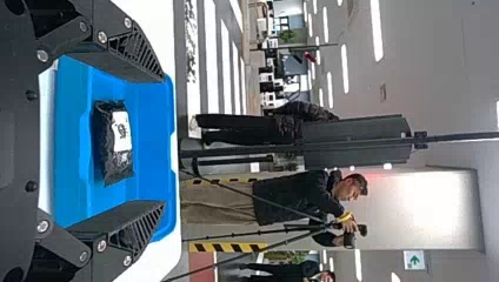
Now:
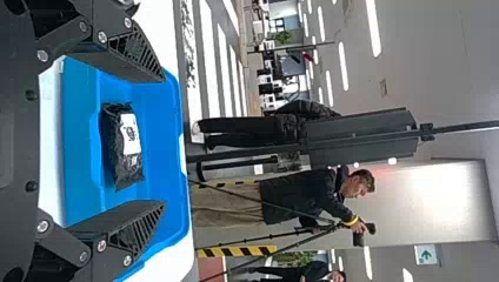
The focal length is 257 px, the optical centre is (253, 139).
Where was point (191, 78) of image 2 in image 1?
[191, 73]
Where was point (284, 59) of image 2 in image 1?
[286, 58]
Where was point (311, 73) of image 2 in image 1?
[312, 73]
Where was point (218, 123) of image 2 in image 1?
[216, 120]
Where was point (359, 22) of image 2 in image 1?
[363, 26]
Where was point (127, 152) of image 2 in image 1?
[118, 148]
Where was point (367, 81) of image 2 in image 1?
[368, 85]
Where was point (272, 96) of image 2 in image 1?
[272, 95]
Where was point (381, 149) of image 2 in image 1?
[376, 155]
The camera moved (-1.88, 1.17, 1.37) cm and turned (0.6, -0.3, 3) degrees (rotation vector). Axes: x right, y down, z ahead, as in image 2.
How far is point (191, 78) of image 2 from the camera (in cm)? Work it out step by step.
Match in image 1: (191, 73)
Lens distortion: small
With the camera's turn undone = (191, 73) rotated by (-0.6, 0.3, -3) degrees = (189, 79)
Disparity in x = 189 - 191 = -2 px, too small to triangulate
Depth: about 302.3 cm
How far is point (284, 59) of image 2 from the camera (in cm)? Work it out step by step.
Match in image 1: (286, 58)
Lens distortion: small
With the camera's turn undone = (286, 58) rotated by (-0.6, 0.3, -3) degrees = (283, 59)
Disparity in x = 283 - 284 = -1 px, too small to triangulate
Depth: about 715.1 cm
